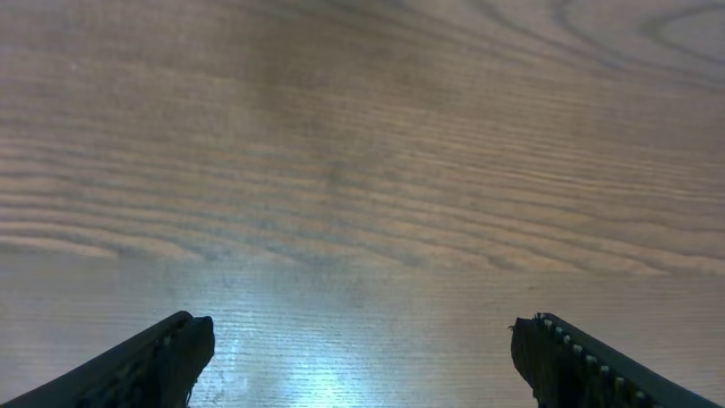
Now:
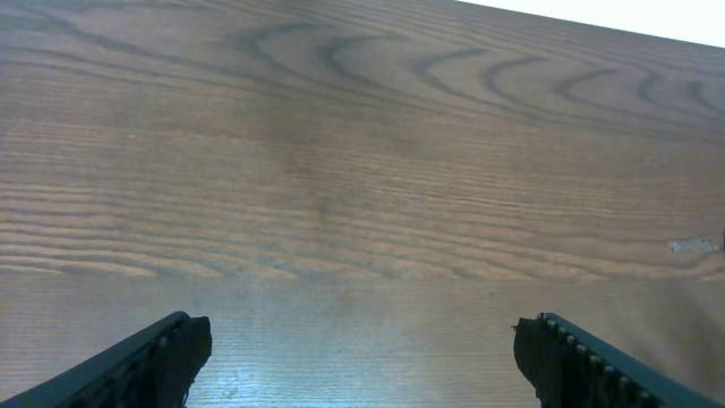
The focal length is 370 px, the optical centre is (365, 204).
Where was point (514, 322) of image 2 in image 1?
hidden
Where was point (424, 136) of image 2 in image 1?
[468, 85]
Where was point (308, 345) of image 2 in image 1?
[309, 343]
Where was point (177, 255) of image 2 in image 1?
[144, 232]
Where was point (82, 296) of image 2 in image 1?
[21, 280]
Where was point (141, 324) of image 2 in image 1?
[101, 316]
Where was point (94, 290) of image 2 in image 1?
[37, 274]
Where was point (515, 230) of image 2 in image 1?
[569, 212]
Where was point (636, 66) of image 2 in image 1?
out of view
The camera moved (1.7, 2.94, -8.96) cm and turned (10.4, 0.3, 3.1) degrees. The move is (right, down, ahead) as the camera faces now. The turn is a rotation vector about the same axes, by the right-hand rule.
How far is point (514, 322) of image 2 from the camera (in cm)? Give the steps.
Same point in image 1: hidden, so can't triangulate
Depth ≈ 41.6 cm
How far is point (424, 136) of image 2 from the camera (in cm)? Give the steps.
Same point in image 1: (468, 85)
Lens distortion: small
Without the rotation = (468, 85) rotated by (-10.4, -0.3, -3.1) degrees = (457, 151)
Disparity in x = 457 - 424 = 33 px
Pixels from centre = 457 - 365 = 92 px
Depth = (focal length × move right - pixels from centre × move ahead) / disparity = (370 × 1.7 - 92 × (-8.96)) / 33 = (629 - (-824.32)) / 33 = 1453.32 / 33 = 44.0 cm
